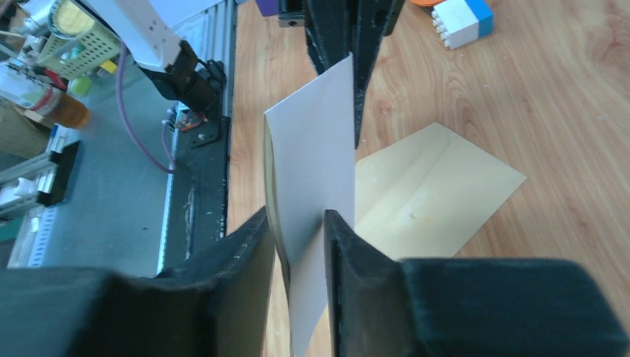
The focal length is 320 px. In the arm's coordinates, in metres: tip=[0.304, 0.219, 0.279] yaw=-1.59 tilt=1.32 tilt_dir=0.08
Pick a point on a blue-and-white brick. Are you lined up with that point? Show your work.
Blue-and-white brick: at (462, 16)
Spot straight below the gripper: (391, 280)
Error right in the image ≈ 0.139 m
Error up in the image ≈ 0.340 m
Image right, in the arm's axes = (cos(yaw), sin(yaw)) = (cos(-1.59), sin(-1.59)) = (-0.019, -1.000)
Image up, in the arm's axes = (-sin(yaw), cos(yaw)) = (1.000, -0.019)
Move = error right × image right + error up × image up = 0.139 × (-0.019, -1.000) + 0.340 × (1.000, -0.019) = (0.337, -0.145) m
Goal = tip + move = (0.304, 0.219) + (0.337, -0.145) = (0.641, 0.074) m
Distance to move = √(0.337² + (-0.145)²) = 0.367 m
Lined up (within 0.02 m)? 0.367 ≥ 0.02, so no
